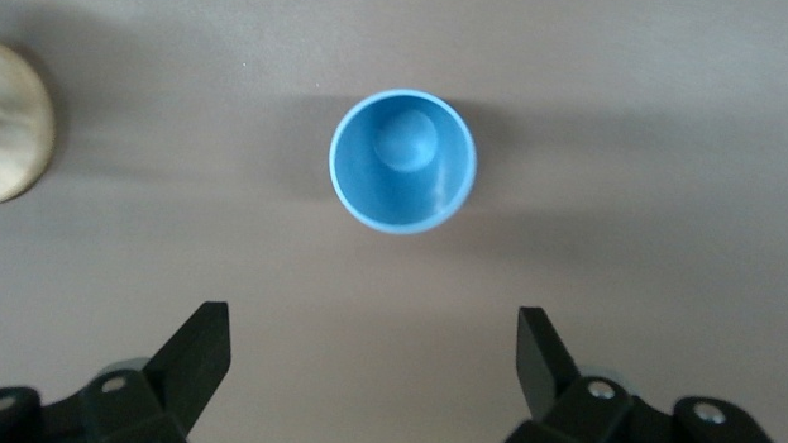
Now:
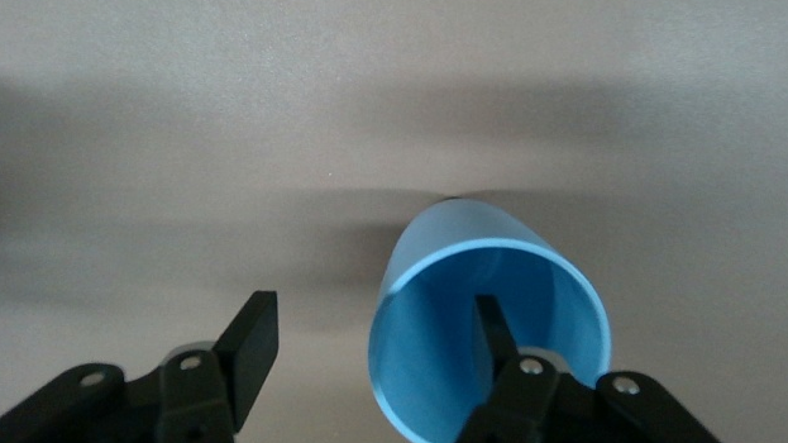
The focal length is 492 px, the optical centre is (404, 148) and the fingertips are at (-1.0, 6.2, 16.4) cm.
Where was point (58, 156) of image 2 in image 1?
[126, 69]
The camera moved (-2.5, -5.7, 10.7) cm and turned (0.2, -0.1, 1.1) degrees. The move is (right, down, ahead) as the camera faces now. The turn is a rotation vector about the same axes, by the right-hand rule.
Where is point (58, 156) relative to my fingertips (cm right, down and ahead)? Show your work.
Match in image 1: (126, 69)
Lens distortion: small
With the camera's turn undone = (126, 69) rotated by (-0.2, 0.1, -1.1) degrees = (126, 76)
Parallax in y = 76 − 156 = -80 px
Pixels from centre = 76 − 148 = -72 px
Depth = (focal length × move down − pixels from centre × move ahead) / parallax = (492 × (-5.7) − (-72) × 10.7) / (-80) = (-2804.4 − (-770.4)) / (-80) = -2034 / (-80) = 25.4 cm
Right of the camera ≈ -18.1 cm
Down from the camera ≈ 0.4 cm
Offset = (right, down, depth) − fingertips = (-18.1, 0.4, 25.4) − (-1.0, 6.2, 16.4) = (-17.1, -5.8, 9.0) cm
If I closed now, would that point be between the fingertips? no
